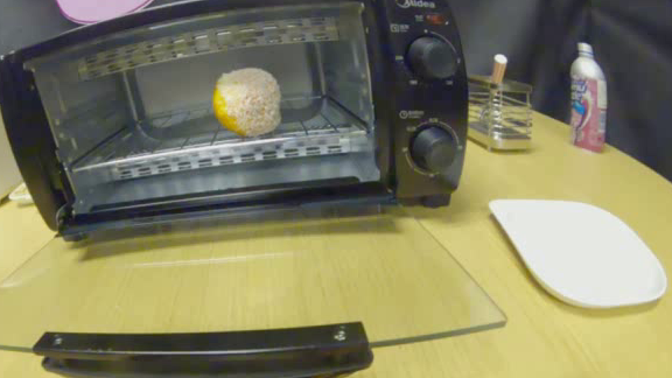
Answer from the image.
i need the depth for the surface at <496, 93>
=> It's roughly 18.3 in from the lens.
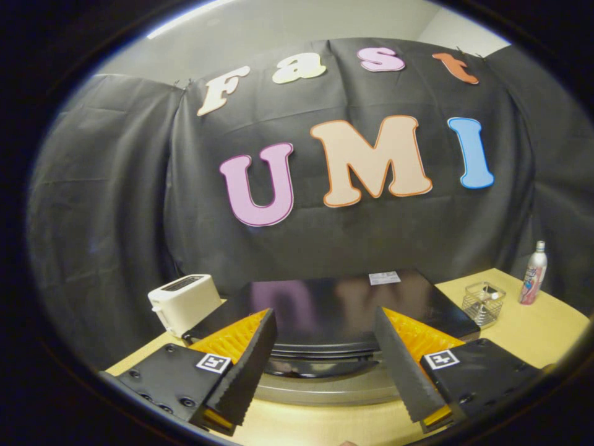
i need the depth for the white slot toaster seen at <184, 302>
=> It's roughly 17.2 in from the lens.
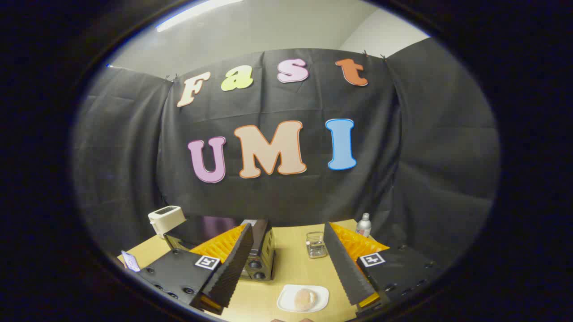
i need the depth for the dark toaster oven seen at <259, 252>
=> It's roughly 12.1 in from the lens.
